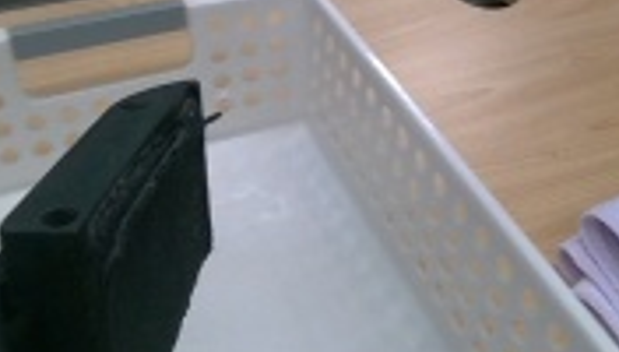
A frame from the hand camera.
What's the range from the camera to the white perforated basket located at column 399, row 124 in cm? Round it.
31 cm
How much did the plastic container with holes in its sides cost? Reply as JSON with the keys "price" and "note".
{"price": null, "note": "The photo can't show what it cost."}
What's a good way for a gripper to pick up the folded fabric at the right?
Pinch a fold gently and lift.
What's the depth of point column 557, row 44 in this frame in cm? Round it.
49 cm
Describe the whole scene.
A white plastic basket with rows of round holes sits on a light wood-grain surface, and its inside looks empty. A black gripper part reaches in from the left. Some folded lavender cloth lies at the right edge.
